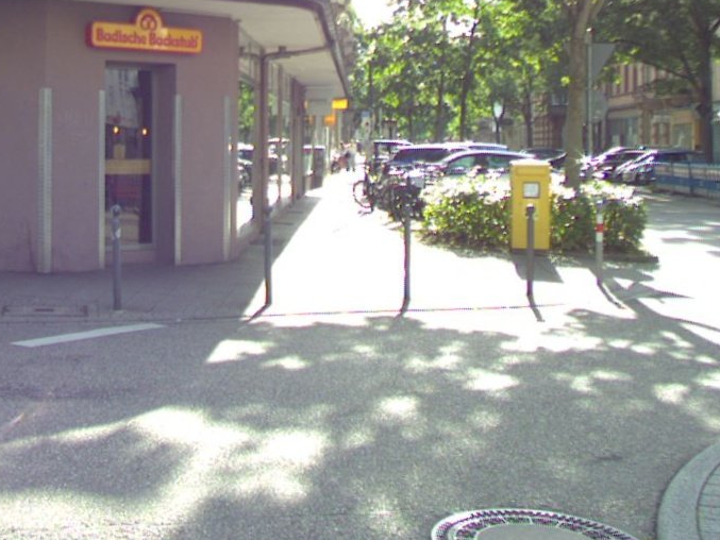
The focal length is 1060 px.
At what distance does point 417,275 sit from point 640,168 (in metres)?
39.4

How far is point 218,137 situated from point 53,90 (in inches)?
92.7

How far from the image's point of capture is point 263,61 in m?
16.7

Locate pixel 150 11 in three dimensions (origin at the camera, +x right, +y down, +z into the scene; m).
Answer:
(-2.36, -2.86, 11.76)

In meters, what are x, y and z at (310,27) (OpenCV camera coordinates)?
(-0.65, -3.11, 14.01)

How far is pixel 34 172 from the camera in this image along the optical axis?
1112 centimetres

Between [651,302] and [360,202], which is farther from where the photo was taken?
[360,202]

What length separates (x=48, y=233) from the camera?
36.9 ft

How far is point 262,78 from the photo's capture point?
16.7 m

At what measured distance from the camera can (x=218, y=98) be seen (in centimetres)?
1269

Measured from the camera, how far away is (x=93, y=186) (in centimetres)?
1154

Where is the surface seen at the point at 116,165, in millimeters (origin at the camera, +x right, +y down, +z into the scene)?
(-2867, -1172, 12294)

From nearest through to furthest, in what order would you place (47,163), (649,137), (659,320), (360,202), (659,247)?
(659,320)
(47,163)
(659,247)
(360,202)
(649,137)

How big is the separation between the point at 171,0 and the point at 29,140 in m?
2.18

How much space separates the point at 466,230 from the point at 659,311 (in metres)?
6.16

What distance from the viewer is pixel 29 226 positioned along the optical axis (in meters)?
11.2

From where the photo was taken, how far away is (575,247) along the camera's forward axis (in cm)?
1659

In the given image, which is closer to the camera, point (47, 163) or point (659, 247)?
point (47, 163)

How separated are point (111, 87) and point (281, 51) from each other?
5.74 metres

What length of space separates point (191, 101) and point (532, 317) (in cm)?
467

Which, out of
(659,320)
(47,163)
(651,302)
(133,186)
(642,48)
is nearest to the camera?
(659,320)

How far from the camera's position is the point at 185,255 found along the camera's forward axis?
12.5 m

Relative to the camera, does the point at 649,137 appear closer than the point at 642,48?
No
